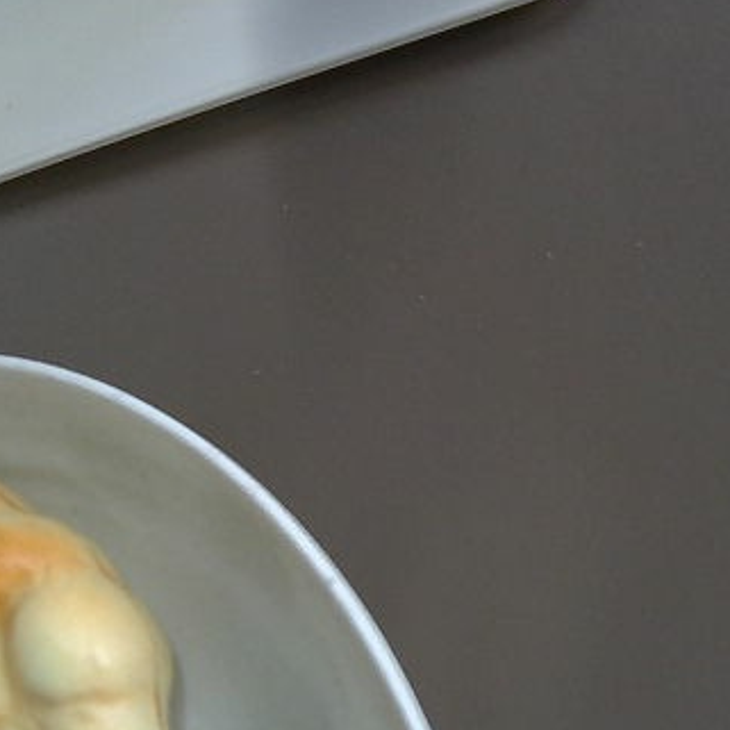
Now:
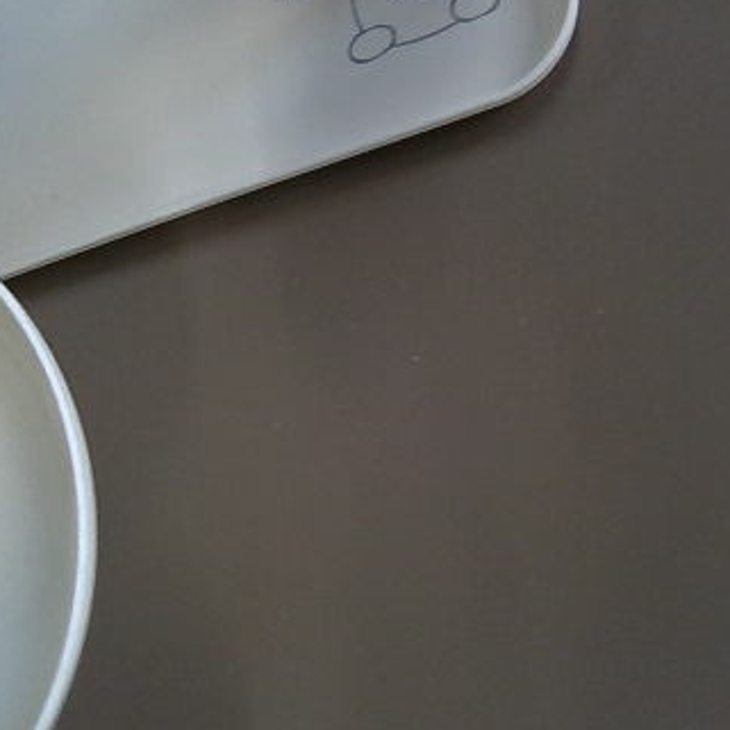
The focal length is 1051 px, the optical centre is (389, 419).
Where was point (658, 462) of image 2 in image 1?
[698, 420]
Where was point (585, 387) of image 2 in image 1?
[615, 332]
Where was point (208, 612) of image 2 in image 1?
hidden
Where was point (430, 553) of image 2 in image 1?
[428, 521]
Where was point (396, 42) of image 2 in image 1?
out of view
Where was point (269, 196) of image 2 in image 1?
[254, 108]
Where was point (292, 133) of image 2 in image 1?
[282, 34]
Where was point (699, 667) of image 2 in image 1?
out of view
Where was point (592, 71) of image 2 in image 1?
out of view
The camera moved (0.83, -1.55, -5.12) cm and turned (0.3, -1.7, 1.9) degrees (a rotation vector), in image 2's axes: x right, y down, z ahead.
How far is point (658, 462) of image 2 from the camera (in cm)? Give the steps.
Same point in image 1: (698, 420)
Lens distortion: small
Without the rotation = (698, 420) rotated by (-0.3, 1.7, -1.9) degrees = (732, 415)
Parallax in x = 732 - 658 = 74 px
Pixels from centre = 732 - 389 = 343 px
Depth = (focal length * move right - pixels from centre * move ahead) / parallax = (1051 * 0.83 - 343 * (-5.12)) / 74 = (872.33 - (-1756.16)) / 74 = 2628.49 / 74 = 35.5 cm
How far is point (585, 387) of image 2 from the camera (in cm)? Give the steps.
Same point in image 1: (615, 332)
Lens distortion: small
Without the rotation = (615, 332) rotated by (-0.3, 1.7, -1.9) degrees = (645, 329)
Parallax in x = 645 - 585 = 60 px
Pixels from centre = 645 - 389 = 256 px
Depth = (focal length * move right - pixels from centre * move ahead) / parallax = (1051 * 0.83 - 256 * (-5.12)) / 60 = (872.33 - (-1310.72)) / 60 = 2183.05 / 60 = 36.4 cm
